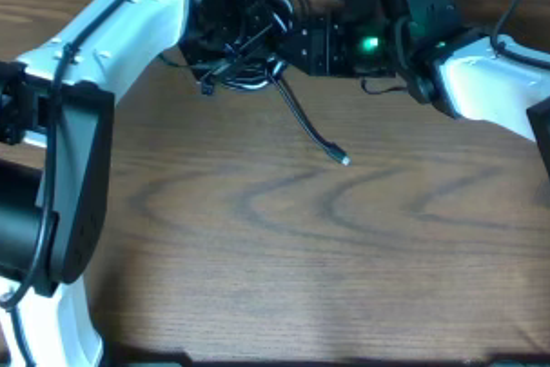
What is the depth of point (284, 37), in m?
0.896
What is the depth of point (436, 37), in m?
0.762
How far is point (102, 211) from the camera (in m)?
0.535
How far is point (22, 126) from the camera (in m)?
0.527
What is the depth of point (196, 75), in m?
0.843
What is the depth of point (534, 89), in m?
0.564
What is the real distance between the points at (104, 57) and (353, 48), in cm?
35.1
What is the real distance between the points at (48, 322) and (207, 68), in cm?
33.6
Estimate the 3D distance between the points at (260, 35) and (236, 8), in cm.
3.6
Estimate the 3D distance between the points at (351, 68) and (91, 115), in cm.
41.2
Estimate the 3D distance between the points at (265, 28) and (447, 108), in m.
0.201
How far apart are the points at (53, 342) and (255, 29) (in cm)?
35.9
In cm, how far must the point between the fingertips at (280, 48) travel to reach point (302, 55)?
2.6
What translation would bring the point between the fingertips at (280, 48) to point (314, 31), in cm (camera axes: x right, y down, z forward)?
3.4, -1.5, -7.4
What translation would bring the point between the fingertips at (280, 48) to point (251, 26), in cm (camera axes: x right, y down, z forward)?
-3.1, -1.9, -9.7
